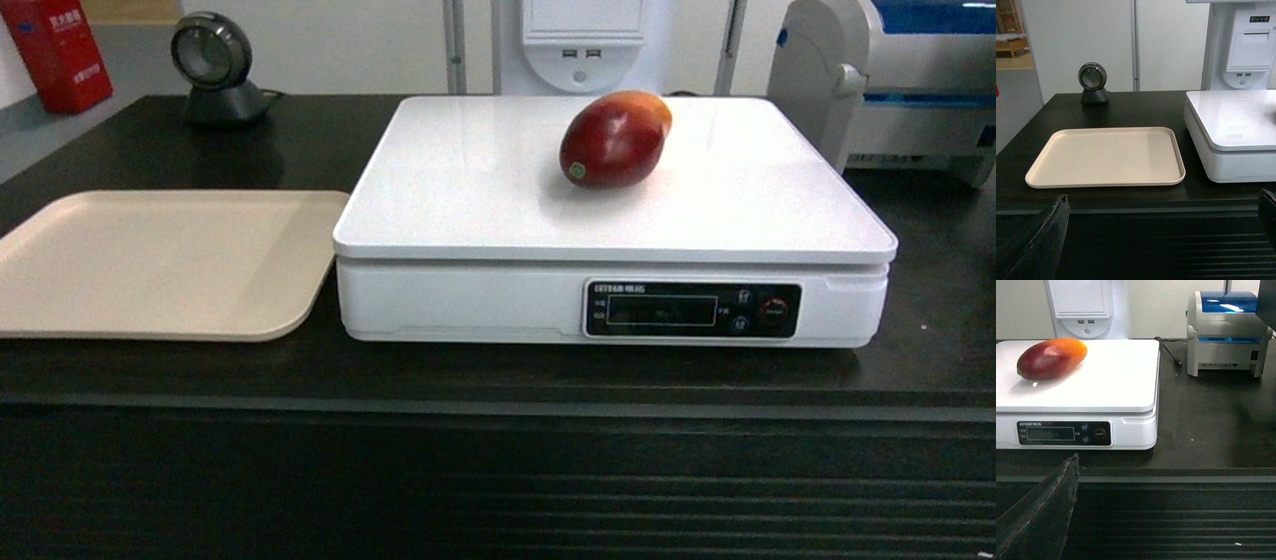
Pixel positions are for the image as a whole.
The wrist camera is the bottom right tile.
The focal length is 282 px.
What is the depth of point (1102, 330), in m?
0.682
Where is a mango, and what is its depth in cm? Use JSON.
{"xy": [1051, 358], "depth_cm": 42.0}
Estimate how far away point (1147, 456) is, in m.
0.423
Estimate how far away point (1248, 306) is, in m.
0.600
